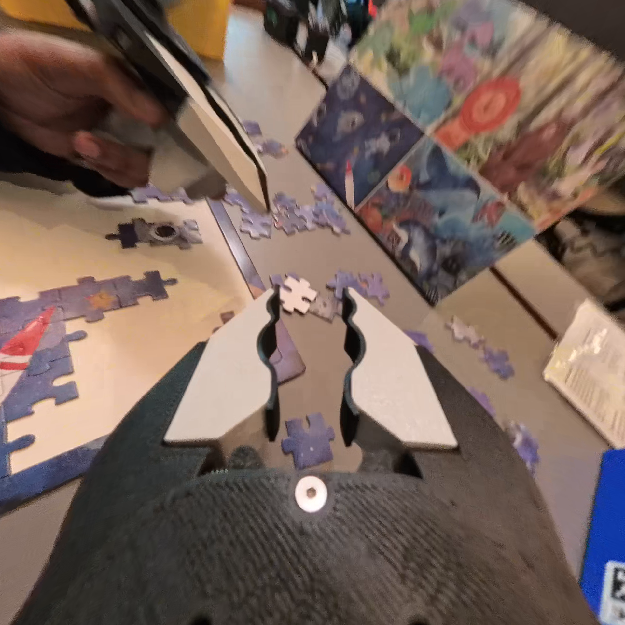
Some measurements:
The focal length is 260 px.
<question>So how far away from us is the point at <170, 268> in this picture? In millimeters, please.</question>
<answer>Approximately 219 mm.</answer>
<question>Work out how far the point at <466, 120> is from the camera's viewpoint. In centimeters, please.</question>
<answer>The camera is 26.3 cm from the point at <466, 120>.</answer>
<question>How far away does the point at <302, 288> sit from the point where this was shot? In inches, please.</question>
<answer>9.8 in from the camera.</answer>
